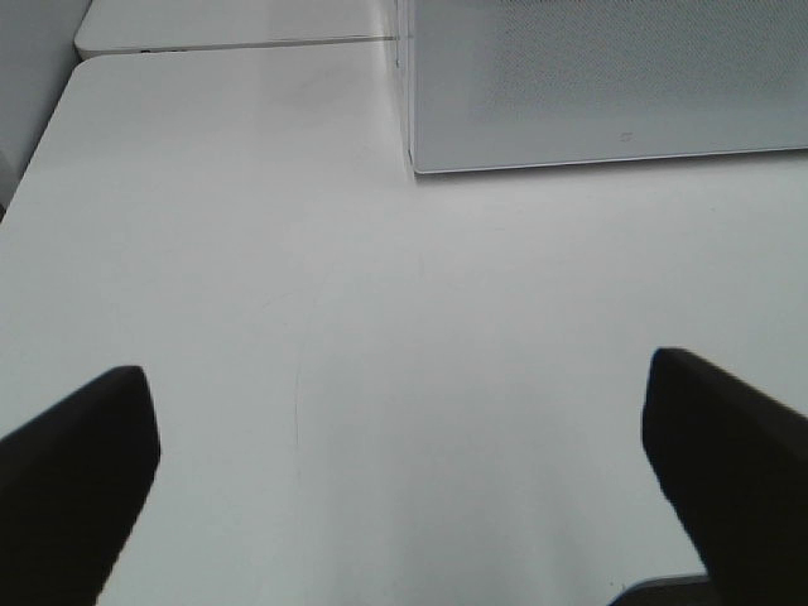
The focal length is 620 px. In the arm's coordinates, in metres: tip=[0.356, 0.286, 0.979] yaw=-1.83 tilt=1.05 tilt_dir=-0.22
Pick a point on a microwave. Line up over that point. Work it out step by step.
Microwave: at (511, 82)
Spot straight below the gripper: below the image
Offset right in the image: about 0.074 m
Offset up in the image: about 0.344 m
Image right, in the arm's axes = (cos(yaw), sin(yaw)) = (cos(-1.83), sin(-1.83)) = (-0.256, -0.967)
Image up, in the arm's axes = (-sin(yaw), cos(yaw)) = (0.967, -0.256)
Move = offset right * image right + offset up * image up = 0.074 * (-0.256, -0.967) + 0.344 * (0.967, -0.256) = (0.314, -0.160) m
Target = tip + move = (0.356, 0.286) + (0.314, -0.160) = (0.670, 0.126) m
Distance to move = sqrt(0.314^2 + (-0.160)^2) = 0.352 m
Lined up already (within 0.02 m)? 0.352 >= 0.02, so no
